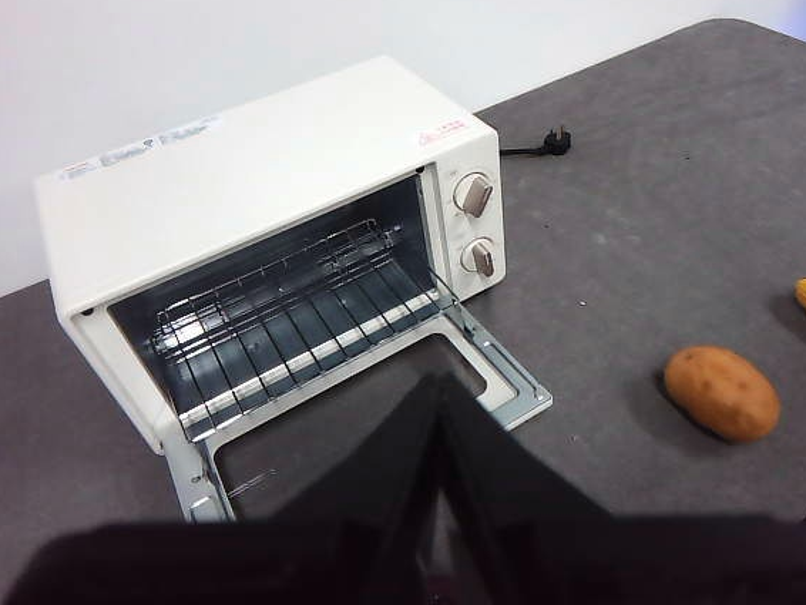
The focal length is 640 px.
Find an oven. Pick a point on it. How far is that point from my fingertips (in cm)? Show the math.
Where the fingertips would meet: at (443, 419), depth ≈ 12.3 cm
Oven: at (258, 227), depth ≈ 47.5 cm
Forward = object depth − fingertip depth = 47.5 − 12.3 = 35.2 cm
Right of the fingertips ≈ -13.4 cm
Down from the fingertips ≈ -5.7 cm
Straight-line distance = √(forward² + right² + down²) = √(35.2² + (-13.4)² + (-5.7)²) = 38.1 cm
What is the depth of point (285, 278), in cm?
67.4
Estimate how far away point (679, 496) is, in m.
0.50
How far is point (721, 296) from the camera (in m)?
0.65
